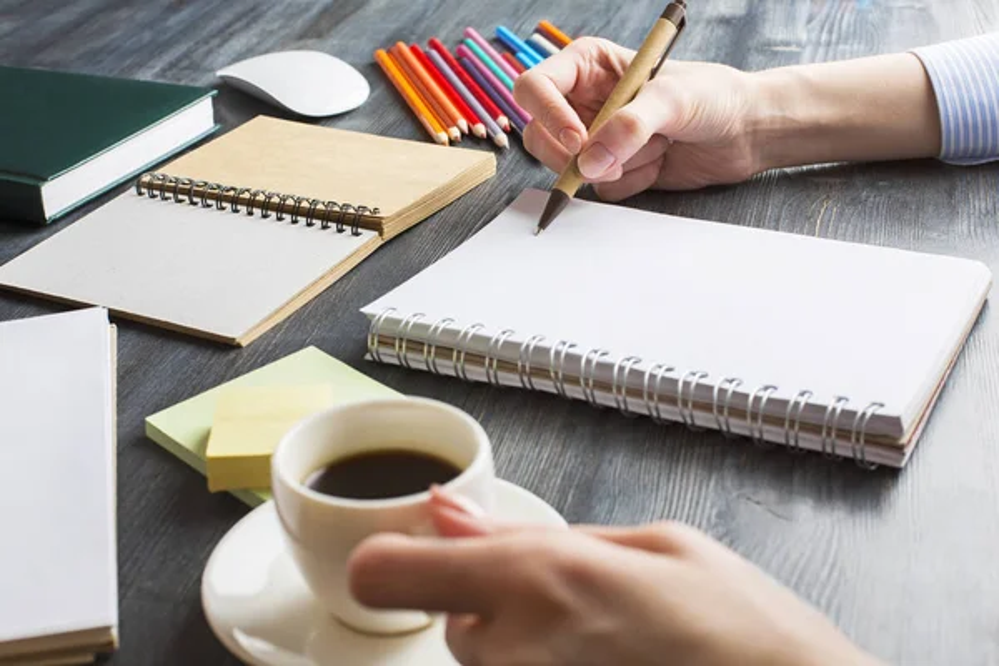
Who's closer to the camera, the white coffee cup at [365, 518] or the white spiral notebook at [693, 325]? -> white coffee cup
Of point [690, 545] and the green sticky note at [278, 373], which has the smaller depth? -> point [690, 545]
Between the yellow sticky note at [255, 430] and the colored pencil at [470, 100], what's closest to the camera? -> yellow sticky note
